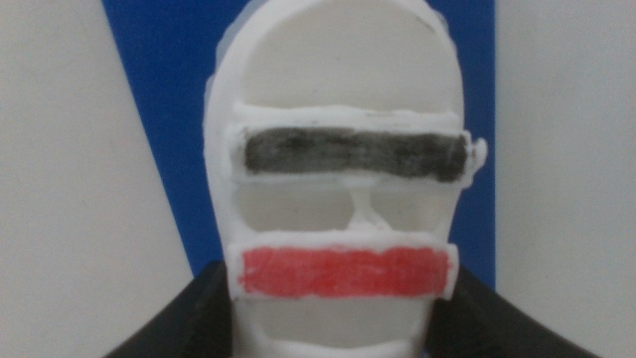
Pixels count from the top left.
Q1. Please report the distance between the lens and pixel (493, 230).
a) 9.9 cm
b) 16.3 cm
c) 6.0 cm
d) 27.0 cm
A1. b

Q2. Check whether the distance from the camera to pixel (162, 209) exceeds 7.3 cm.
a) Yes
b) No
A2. a

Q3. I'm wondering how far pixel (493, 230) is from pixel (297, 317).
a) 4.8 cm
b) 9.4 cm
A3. b

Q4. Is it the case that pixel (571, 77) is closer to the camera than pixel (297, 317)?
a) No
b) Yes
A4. a

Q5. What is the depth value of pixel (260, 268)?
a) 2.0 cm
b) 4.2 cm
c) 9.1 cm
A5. c

